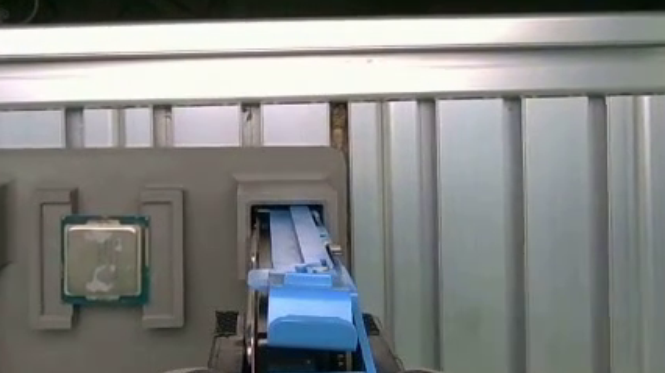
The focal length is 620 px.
Which side of the processor chip located at (102, 259), right or left in the camera view, faces away from the disk located at (308, 320)?

left

A hand sweeping in sideways from the left side of the frame would come level with which one first, the disk located at (308, 320) or the processor chip located at (102, 259)?

the processor chip

Applying a synthetic depth-of-field filter focused right near the lens, which would lose more detail, the disk located at (308, 320) or the processor chip located at (102, 259)?

the processor chip

After flipping this image so left swaps with right, is the grey parts tray located at (192, 172) on the right or left?

right

To push the grey parts tray located at (192, 172) aside, should the gripper travel along the right or left part of the frame?

left

